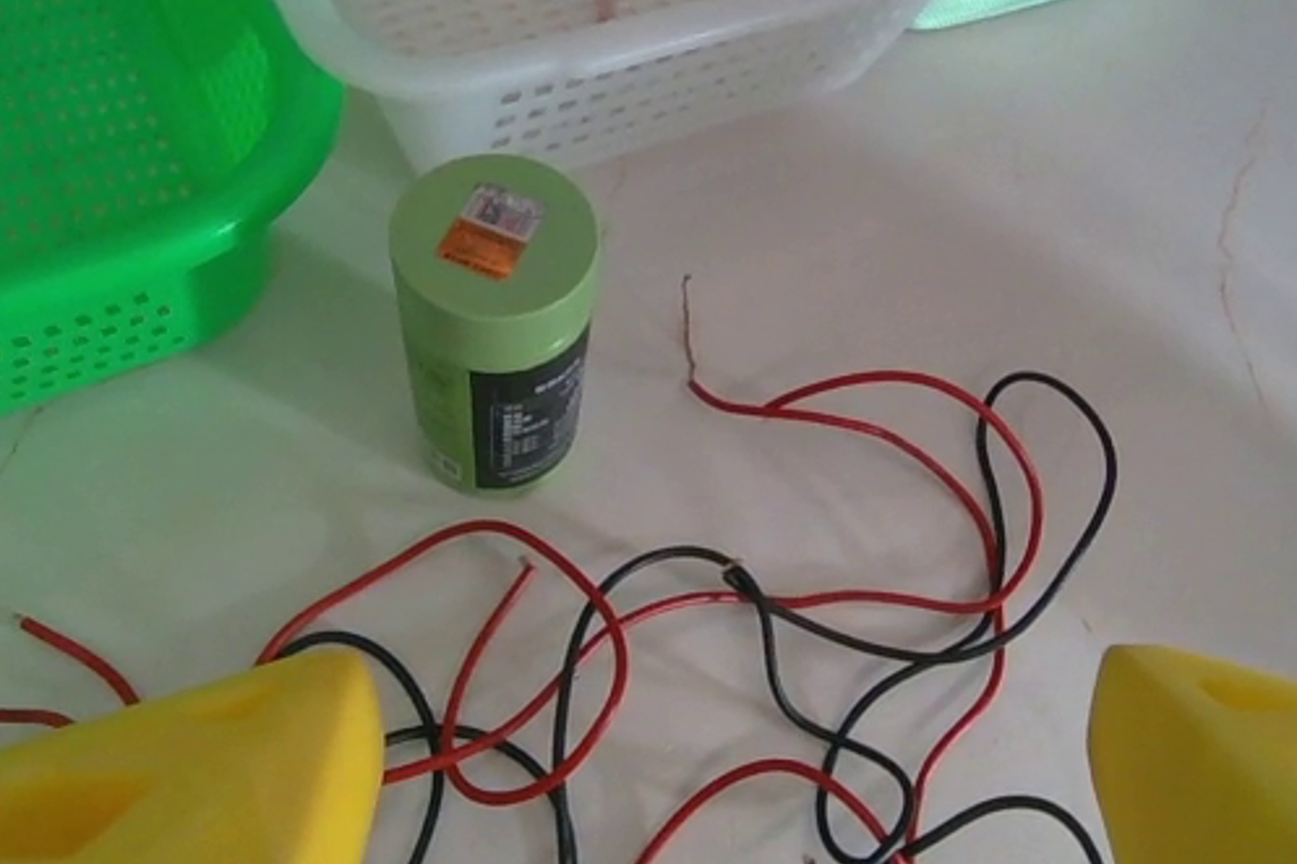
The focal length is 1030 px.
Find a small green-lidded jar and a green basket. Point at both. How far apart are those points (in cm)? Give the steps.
Small green-lidded jar: pixel (491, 231), depth ≈ 24.3 cm
Green basket: pixel (103, 105), depth ≈ 36.7 cm
Gap across the image ≈ 17.7 cm
Depth gap = 36.7 - 24.3 = 12.4 cm
Distance = √(gap across the image² + depth gap²) = √(17.7² + 12.4²) = 21.6 cm
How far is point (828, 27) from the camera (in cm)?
35.7
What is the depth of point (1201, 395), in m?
0.389
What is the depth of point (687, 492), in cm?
33.1
